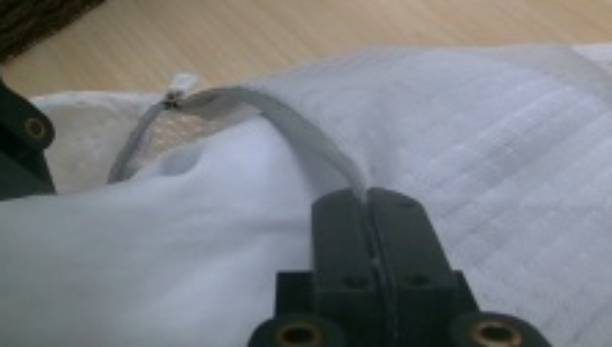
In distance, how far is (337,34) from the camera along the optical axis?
0.327 meters

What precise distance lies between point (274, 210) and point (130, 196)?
36 mm

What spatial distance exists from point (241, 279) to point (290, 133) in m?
0.052

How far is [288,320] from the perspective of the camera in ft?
0.243

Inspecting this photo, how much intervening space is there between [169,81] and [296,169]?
0.181 metres

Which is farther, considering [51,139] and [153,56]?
[153,56]

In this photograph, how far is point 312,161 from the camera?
157mm

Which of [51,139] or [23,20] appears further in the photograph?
[23,20]

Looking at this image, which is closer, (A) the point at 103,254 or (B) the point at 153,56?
(A) the point at 103,254

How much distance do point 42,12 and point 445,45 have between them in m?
0.212

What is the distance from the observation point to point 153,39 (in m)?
0.328

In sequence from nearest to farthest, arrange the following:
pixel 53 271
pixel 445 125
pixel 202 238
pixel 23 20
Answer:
pixel 53 271 < pixel 202 238 < pixel 445 125 < pixel 23 20

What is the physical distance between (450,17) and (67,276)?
0.279 meters

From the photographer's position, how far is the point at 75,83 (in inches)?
12.39

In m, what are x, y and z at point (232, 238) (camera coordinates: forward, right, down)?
(0.128, -0.016, 0.014)

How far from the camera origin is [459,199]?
19.1cm

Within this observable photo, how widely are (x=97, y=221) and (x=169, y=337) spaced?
2.5 centimetres

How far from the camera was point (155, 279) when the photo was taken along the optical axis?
0.111 meters

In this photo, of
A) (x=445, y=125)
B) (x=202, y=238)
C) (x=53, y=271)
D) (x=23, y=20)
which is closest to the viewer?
(x=53, y=271)

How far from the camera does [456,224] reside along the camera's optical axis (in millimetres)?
191

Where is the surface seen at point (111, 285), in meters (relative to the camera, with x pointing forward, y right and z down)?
(0.105, -0.034, 0.020)

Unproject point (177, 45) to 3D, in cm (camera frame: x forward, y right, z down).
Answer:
(32.6, -6.9, -6.8)

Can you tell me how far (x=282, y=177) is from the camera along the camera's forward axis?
5.85 inches
